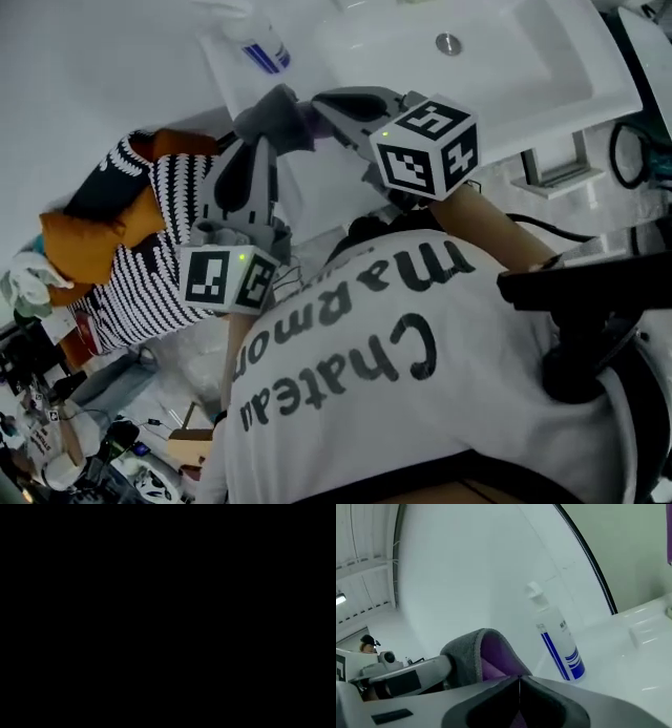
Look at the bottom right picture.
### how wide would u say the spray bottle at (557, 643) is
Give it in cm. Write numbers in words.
Six centimetres.

